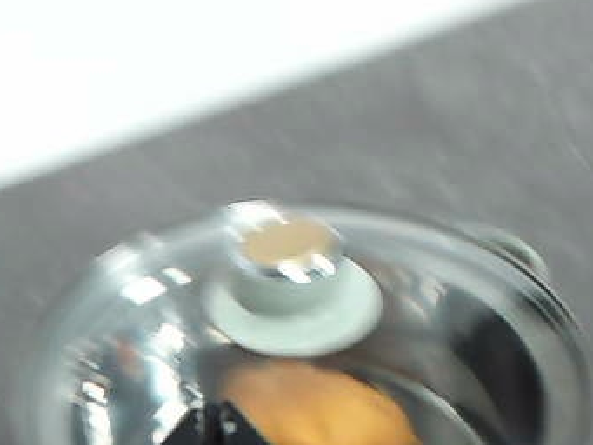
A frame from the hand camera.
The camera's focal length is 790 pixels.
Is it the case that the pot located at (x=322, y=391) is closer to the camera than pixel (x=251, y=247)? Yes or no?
no
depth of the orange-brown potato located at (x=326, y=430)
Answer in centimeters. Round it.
35 cm
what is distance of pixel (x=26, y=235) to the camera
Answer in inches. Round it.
27 in
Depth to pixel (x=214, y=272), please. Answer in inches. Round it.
17 in
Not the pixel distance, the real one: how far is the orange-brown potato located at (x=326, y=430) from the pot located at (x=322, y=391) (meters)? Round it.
0.02 m
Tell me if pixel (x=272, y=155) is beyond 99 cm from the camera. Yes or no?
no
